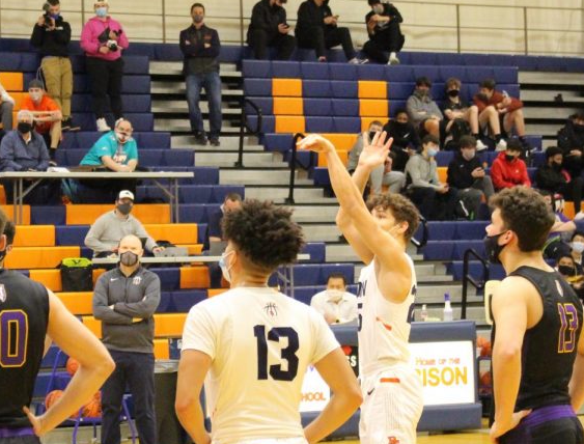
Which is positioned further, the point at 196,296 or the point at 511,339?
the point at 196,296

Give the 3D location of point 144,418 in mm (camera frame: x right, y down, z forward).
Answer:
(-1231, 1642, 12014)

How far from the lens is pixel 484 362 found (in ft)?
54.4

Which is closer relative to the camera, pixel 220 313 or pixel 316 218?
pixel 220 313

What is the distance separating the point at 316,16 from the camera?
2274 cm

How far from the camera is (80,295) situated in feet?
53.1

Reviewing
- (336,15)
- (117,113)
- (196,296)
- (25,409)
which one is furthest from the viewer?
(336,15)

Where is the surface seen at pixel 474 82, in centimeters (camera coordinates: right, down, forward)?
(297, -227, 2330)

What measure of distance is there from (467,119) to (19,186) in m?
7.43

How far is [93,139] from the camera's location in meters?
19.5

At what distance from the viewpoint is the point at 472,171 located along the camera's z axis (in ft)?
66.4

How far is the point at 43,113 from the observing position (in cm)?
1861

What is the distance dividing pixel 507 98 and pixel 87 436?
1022 cm

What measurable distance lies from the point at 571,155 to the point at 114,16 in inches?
300

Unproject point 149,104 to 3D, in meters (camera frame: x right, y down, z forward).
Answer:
(-2.08, -1.72, 20.93)

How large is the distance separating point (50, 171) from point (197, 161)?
132 inches

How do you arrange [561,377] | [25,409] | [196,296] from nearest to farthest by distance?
1. [25,409]
2. [561,377]
3. [196,296]

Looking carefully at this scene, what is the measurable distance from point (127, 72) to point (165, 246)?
4.96m

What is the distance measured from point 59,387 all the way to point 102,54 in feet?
21.5

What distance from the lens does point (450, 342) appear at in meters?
15.1

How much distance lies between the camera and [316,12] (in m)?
22.8

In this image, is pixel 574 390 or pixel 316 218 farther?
pixel 316 218

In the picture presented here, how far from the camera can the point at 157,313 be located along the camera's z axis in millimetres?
16700
